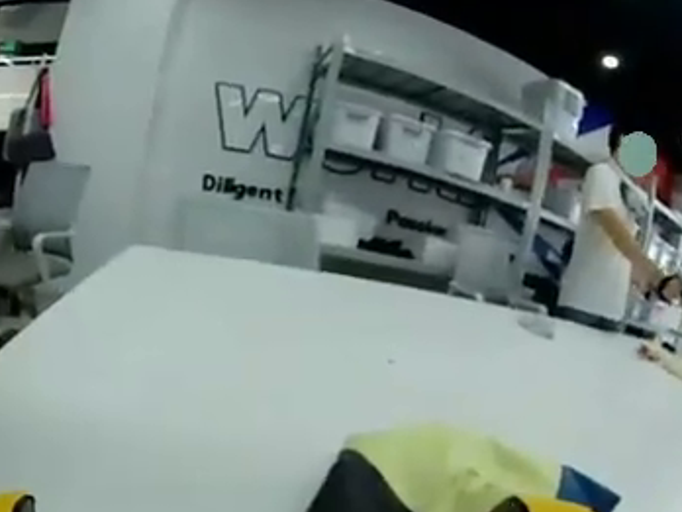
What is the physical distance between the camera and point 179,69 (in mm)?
2345

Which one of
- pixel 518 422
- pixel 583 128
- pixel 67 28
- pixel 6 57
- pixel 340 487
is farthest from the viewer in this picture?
pixel 583 128

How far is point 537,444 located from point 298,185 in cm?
215.2

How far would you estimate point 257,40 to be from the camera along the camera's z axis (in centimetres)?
249.4

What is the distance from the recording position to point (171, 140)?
240.0 centimetres

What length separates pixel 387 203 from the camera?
9.616ft

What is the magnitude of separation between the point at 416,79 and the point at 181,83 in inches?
56.88

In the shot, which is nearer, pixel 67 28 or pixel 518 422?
pixel 518 422

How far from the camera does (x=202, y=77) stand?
7.910ft

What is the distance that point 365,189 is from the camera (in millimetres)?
2864

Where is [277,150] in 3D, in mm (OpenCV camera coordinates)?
(-396, -699, 2646)

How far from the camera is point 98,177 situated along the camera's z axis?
2.090m

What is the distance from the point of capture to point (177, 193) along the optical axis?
2470 millimetres

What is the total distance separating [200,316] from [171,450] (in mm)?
316

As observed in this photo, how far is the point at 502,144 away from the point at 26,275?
333.4 cm

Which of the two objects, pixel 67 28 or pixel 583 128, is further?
pixel 583 128

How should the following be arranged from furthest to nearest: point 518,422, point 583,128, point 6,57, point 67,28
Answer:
point 583,128 → point 6,57 → point 67,28 → point 518,422

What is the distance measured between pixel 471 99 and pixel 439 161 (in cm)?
55.4

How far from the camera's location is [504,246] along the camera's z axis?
2469 millimetres

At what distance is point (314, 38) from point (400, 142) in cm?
103.5

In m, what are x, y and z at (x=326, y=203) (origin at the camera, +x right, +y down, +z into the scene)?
(-0.081, -0.311, 2.436)

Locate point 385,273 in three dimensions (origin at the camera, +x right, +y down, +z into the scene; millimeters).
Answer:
(290, 111, 2727)

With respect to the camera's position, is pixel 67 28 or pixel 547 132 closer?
pixel 67 28
